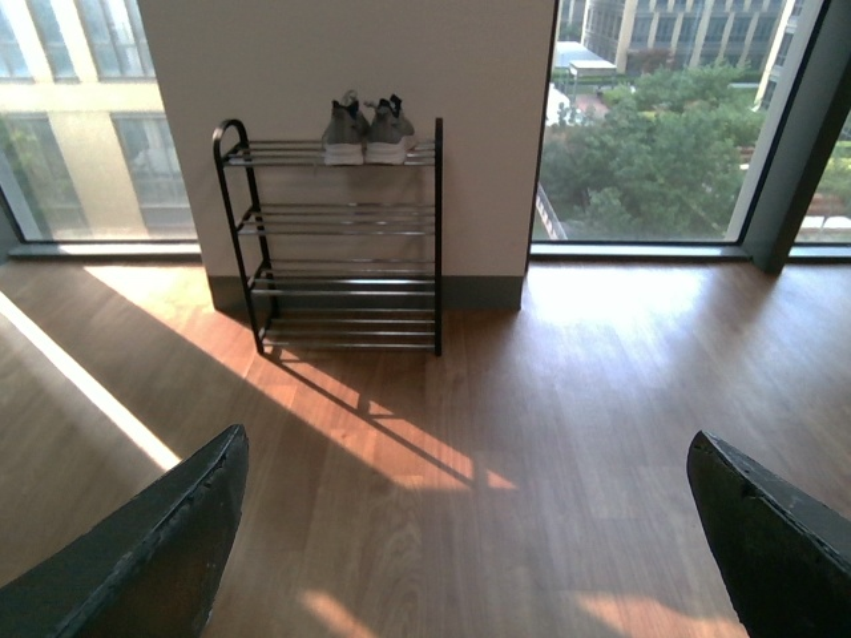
How long is the shoe @ (x=343, y=138) at its longest point? Answer: Roughly 15.3cm
What would you say the width of the shoe @ (x=343, y=138) is? Answer: Roughly 8.9cm
Camera distance of the shoe @ (x=343, y=138)? Answer: Roughly 110.8cm
